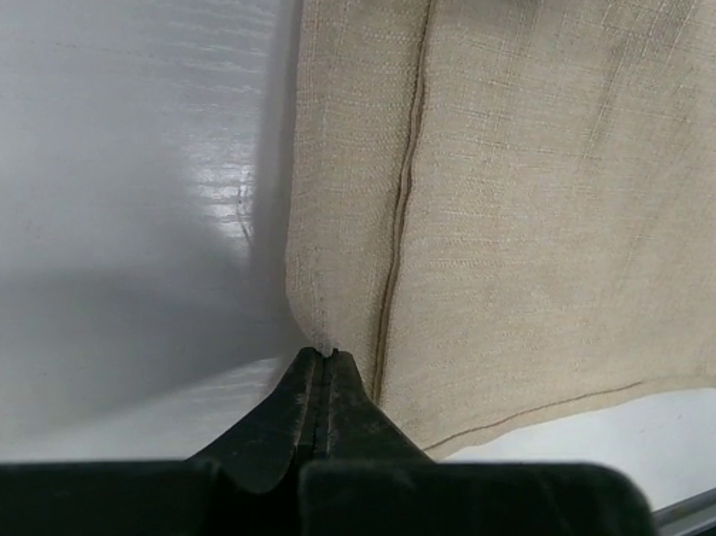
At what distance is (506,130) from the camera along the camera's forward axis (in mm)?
160

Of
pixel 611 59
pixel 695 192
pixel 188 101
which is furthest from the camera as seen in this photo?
pixel 695 192

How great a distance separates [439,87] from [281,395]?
88 millimetres

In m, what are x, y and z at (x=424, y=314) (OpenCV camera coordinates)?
(0.021, 0.015, 0.172)

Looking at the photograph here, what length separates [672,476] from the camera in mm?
332

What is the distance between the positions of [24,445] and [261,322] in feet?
0.210

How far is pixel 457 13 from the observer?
5.44 inches

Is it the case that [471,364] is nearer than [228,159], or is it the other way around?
[228,159]

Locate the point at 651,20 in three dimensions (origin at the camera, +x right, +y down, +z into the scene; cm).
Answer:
(8.5, -7.2, 16.6)

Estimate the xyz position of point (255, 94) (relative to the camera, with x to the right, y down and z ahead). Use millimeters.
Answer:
(-23, -38, 124)

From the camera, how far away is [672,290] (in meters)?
0.229

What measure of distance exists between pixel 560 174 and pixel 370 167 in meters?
0.068

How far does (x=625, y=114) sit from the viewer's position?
17.9cm

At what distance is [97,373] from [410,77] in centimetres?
10.5

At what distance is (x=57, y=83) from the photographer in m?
0.106

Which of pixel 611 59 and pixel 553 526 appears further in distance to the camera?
pixel 611 59

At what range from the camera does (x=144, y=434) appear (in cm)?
14.4

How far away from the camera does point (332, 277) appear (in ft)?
0.497

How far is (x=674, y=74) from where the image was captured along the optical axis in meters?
0.180

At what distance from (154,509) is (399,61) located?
0.411ft

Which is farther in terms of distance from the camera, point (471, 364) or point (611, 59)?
point (471, 364)

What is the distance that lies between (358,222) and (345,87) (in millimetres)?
34

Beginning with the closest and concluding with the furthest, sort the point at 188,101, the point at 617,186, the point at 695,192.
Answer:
1. the point at 188,101
2. the point at 617,186
3. the point at 695,192
